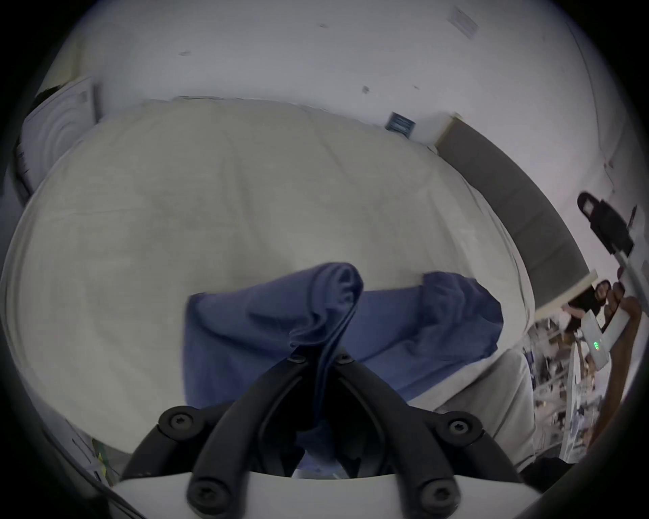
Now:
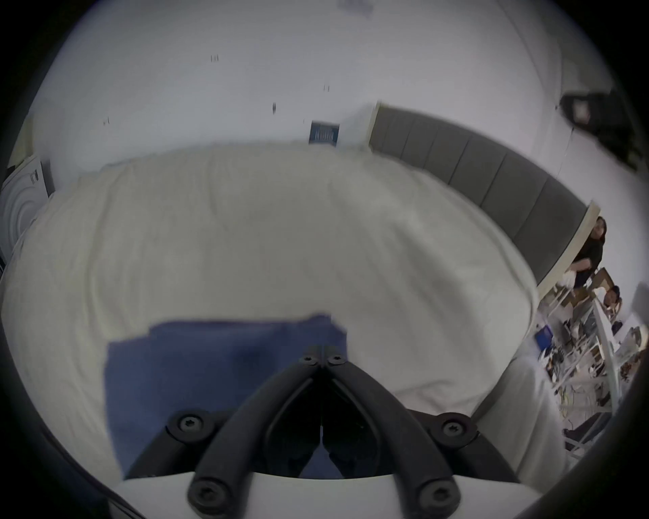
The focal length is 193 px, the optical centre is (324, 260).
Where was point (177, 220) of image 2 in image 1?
[333, 195]
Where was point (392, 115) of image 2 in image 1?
[464, 131]
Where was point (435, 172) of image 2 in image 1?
[488, 198]
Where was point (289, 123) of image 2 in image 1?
[373, 107]
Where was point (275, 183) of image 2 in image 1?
[390, 180]
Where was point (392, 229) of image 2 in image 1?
[462, 244]
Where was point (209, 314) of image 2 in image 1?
[387, 281]
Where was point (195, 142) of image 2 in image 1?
[279, 99]
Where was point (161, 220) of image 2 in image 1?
[314, 189]
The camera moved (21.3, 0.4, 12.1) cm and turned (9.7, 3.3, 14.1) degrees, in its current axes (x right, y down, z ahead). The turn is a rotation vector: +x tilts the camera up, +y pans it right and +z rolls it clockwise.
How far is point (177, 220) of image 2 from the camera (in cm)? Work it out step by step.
Match in image 1: (333, 195)
Lens distortion: too large to triangulate
Depth ≈ 25.4 cm
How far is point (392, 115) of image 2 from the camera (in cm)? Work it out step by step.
Match in image 1: (464, 131)
Lens distortion: too large to triangulate
Depth ≈ 79.2 cm
